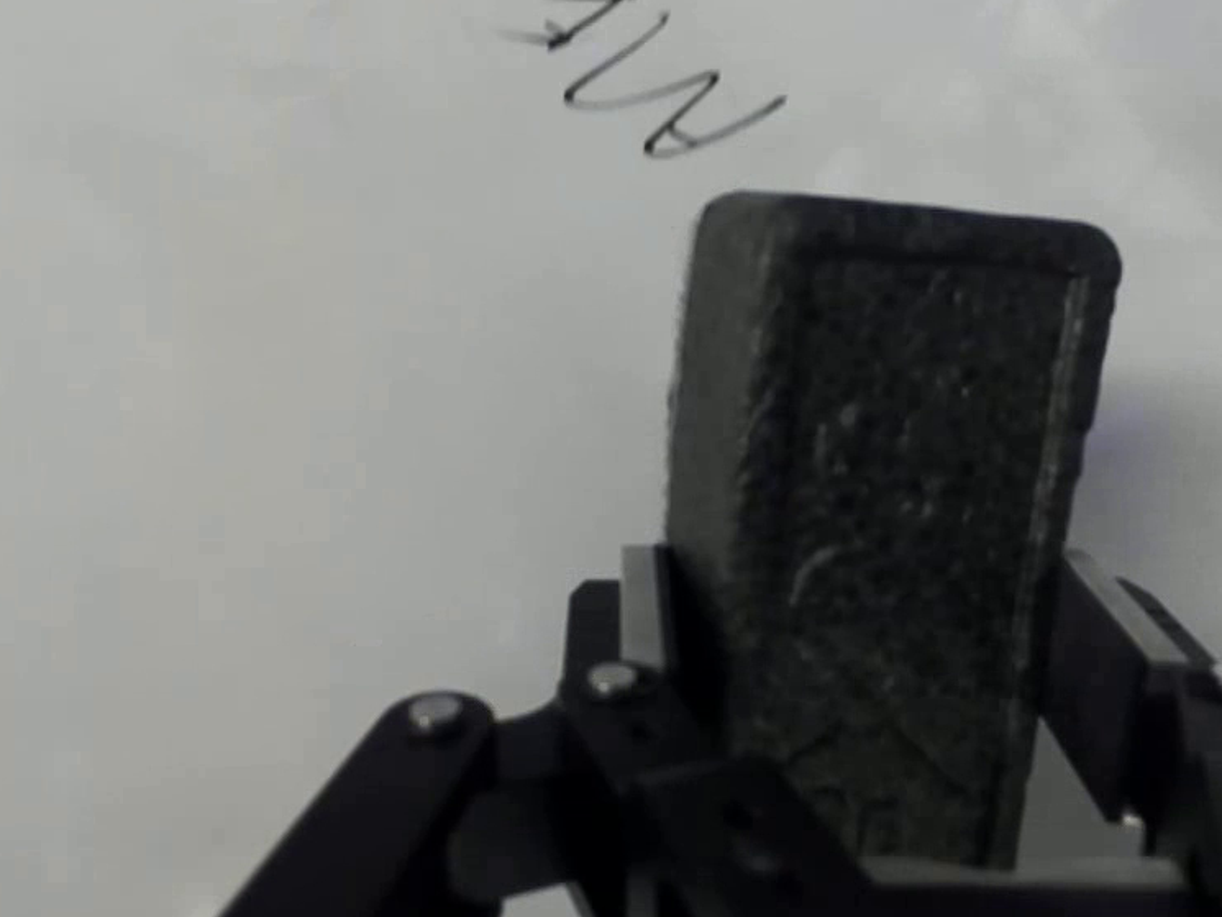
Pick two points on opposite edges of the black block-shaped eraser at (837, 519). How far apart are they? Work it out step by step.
True size ≈ 5.0 cm
Edges: (668, 495), (1057, 552)
Size in pixels = √((1057 − 668)² + (552 − 495)²) = 393 px
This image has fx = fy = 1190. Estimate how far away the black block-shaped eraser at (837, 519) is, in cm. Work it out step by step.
Depth = focal length × true size / size in pixels = 1190 × 5.0 / 393 = 15.1 cm
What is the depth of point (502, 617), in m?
0.203
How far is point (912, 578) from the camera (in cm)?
14.6
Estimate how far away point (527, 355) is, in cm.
21.6
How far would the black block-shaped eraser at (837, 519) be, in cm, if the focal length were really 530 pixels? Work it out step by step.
Depth = focal length × true size / size in pixels = 530 × 5.0 / 393 = 6.7 cm
